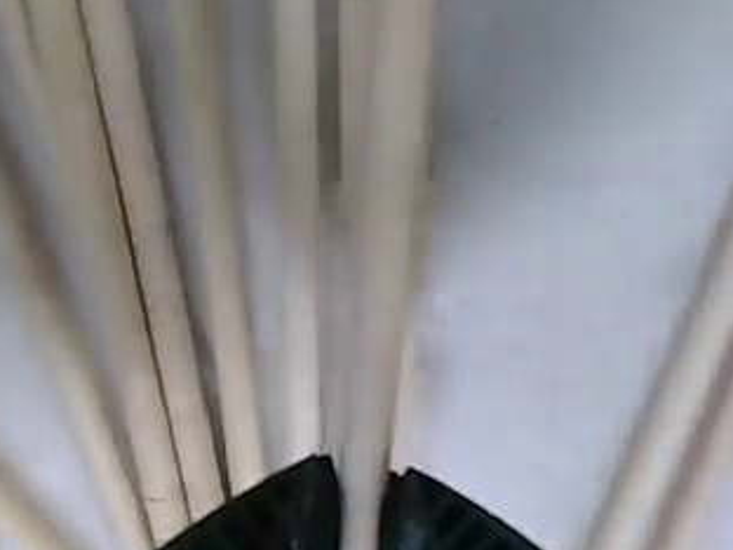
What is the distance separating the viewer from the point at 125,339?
0.519 feet

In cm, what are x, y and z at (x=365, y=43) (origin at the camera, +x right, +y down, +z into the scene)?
(0.0, -3.0, 14.0)

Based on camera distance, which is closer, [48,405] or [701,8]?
[701,8]

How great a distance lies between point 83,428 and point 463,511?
69 mm

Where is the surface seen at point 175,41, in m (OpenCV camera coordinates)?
(-0.025, -0.030, 0.142)

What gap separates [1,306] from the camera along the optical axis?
158 millimetres

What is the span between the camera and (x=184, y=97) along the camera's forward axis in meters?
0.145

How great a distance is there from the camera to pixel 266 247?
153 millimetres

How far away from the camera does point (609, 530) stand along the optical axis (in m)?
0.168

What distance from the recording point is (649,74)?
0.141m

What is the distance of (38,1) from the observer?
140mm

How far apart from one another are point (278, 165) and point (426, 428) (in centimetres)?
4.6

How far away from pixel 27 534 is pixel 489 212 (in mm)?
93

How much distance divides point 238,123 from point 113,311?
1.34 inches

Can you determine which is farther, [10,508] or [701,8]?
[10,508]

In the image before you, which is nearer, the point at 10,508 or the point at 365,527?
the point at 365,527

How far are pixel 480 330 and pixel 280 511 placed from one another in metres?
0.045

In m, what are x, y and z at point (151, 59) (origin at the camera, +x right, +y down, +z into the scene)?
(-0.028, -0.028, 0.143)

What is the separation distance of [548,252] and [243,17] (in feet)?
0.170

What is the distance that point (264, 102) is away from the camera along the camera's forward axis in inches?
5.70

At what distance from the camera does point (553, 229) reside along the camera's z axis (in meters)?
0.148
